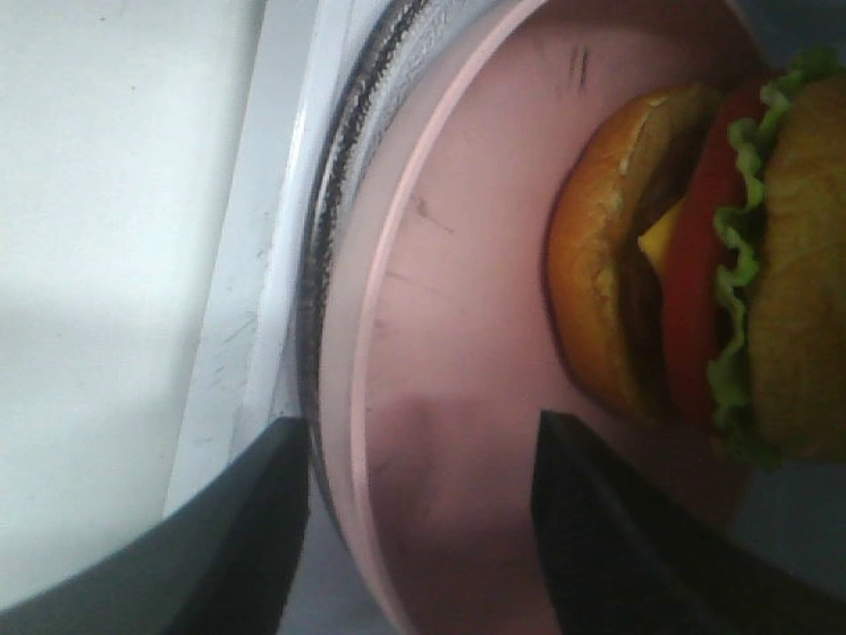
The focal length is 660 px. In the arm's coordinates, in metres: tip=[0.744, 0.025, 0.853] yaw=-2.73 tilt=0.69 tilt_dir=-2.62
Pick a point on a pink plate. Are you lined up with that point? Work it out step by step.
Pink plate: at (461, 265)
Spot straight below the gripper: (308, 388)
Offset right in the picture ≈ 0.053 m
Offset up in the picture ≈ 0.019 m
Picture right, in the arm's axes = (cos(yaw), sin(yaw)) = (cos(-2.73), sin(-2.73)) = (-0.916, -0.400)
Picture up, in the arm's axes = (-sin(yaw), cos(yaw)) = (0.400, -0.916)
Move = offset right × picture right + offset up × picture up = 0.053 × (-0.916, -0.400) + 0.019 × (0.400, -0.916) = (-0.041, -0.039) m
Target = tip + move = (0.744, 0.025) + (-0.041, -0.039) = (0.703, -0.014) m
Length of the move = √((-0.041)² + (-0.039)²) = 0.057 m
Lined up (within 0.02 m)? 0.057 ≥ 0.02, so no
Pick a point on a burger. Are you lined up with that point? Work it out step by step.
Burger: at (689, 252)
Spot straight below the gripper: (308, 388)
Offset right in the picture ≈ 0.082 m
Offset up in the picture ≈ 0.028 m
Picture right, in the arm's axes = (cos(yaw), sin(yaw)) = (cos(-2.73), sin(-2.73)) = (-0.916, -0.400)
Picture up, in the arm's axes = (-sin(yaw), cos(yaw)) = (0.400, -0.916)
Move = offset right × picture right + offset up × picture up = 0.082 × (-0.916, -0.400) + 0.028 × (0.400, -0.916) = (-0.064, -0.058) m
Target = tip + move = (0.744, 0.025) + (-0.064, -0.058) = (0.680, -0.033) m
Length of the move = √((-0.064)² + (-0.058)²) = 0.086 m
Lined up (within 0.02 m)? 0.086 ≥ 0.02, so no
